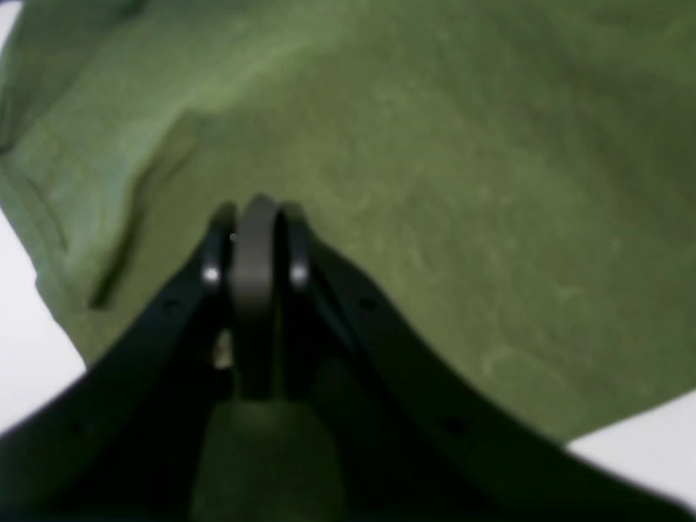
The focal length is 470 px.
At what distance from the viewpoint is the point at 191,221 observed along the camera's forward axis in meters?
0.130

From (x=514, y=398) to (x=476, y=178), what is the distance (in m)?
0.055

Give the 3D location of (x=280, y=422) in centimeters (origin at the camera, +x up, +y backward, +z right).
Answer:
(-4.5, -12.8, -1.9)

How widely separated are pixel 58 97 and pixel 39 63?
0.038ft

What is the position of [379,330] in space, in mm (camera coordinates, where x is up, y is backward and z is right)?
(-11, -76, 5)

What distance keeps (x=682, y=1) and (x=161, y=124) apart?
0.132 meters

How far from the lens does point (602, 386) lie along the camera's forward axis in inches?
4.69

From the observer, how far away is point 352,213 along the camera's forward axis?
0.127 metres

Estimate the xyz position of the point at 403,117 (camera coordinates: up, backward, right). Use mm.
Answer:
(38, -126, 14)

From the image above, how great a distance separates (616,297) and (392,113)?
0.227ft

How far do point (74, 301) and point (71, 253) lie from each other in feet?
0.050

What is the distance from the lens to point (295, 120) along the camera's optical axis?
130 mm

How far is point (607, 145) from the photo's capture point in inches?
4.70

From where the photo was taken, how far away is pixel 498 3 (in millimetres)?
121

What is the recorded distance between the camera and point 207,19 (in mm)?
133

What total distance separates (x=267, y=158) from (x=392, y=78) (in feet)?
0.130

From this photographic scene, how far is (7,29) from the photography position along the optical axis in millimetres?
141

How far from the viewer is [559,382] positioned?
0.120m
